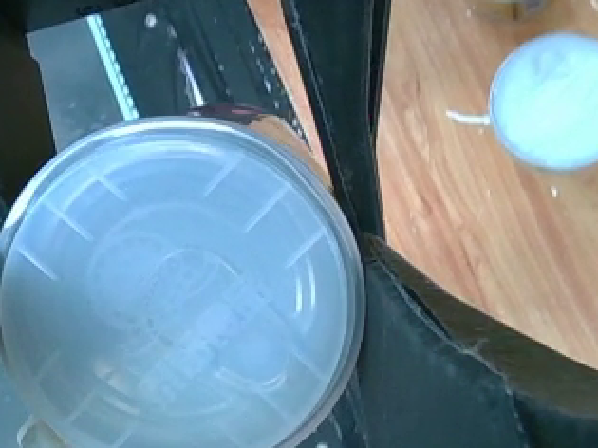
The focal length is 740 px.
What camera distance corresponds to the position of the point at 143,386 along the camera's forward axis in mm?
128

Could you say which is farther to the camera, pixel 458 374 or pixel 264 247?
pixel 264 247

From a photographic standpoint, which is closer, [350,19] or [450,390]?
[450,390]

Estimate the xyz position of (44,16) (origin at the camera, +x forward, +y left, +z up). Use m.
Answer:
(0.180, 0.065, 0.053)

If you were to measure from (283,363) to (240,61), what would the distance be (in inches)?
18.14

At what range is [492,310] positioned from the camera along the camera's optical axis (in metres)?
0.521

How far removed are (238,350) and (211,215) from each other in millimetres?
23

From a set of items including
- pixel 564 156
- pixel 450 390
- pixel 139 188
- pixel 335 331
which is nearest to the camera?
pixel 450 390

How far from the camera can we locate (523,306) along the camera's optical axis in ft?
1.688

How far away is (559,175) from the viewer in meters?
0.506

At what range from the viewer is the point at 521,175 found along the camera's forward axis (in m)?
0.513

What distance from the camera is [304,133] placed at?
1.806 feet

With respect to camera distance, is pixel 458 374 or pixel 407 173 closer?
pixel 458 374

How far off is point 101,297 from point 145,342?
1.1cm

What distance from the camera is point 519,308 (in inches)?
20.27

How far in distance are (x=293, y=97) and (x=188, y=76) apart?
86mm

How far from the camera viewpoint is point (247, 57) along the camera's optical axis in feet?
1.837

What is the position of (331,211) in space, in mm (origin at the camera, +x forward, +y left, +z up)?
(127, -5, 2)

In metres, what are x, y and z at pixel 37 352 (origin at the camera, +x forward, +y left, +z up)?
(0.127, 0.046, -0.022)

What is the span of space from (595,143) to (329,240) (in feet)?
1.101

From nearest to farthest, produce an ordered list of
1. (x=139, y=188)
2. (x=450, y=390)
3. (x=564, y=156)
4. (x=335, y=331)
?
(x=450, y=390) → (x=335, y=331) → (x=139, y=188) → (x=564, y=156)

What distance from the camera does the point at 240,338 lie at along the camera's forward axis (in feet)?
0.417

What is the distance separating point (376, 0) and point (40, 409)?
10.1cm
